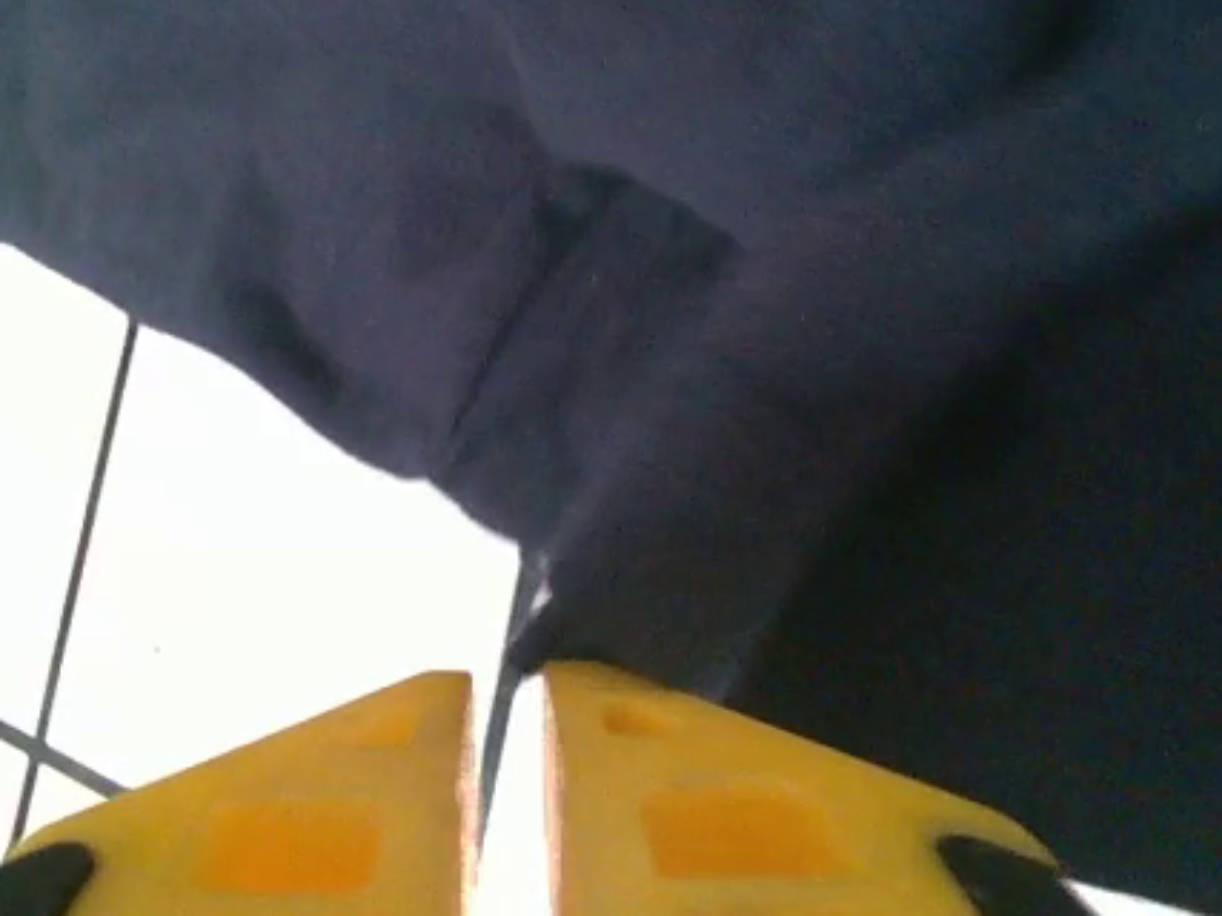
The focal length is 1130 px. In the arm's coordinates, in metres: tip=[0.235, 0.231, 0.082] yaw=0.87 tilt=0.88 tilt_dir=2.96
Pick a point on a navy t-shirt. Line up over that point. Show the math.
Navy t-shirt: at (427, 41)
Going straight down, the gripper lands at: (725, 691)
Offset right in the image ≈ -0.041 m
Offset up in the image ≈ 0.097 m
Image right, in the arm's axes = (cos(yaw), sin(yaw)) = (cos(0.87), sin(0.87)) = (0.645, 0.764)
Image up, in the arm's axes = (-sin(yaw), cos(yaw)) = (-0.764, 0.645)
Move = offset right × image right + offset up × image up = -0.041 × (0.645, 0.764) + 0.097 × (-0.764, 0.645) = (-0.101, 0.031) m
New position = tip + move = (0.235, 0.231) + (-0.101, 0.031) = (0.134, 0.262) m
Length of the move = √((-0.101)² + 0.031²) = 0.106 m
Lined up to begin with (within 0.02 m)? 0.106 ≥ 0.02, so no
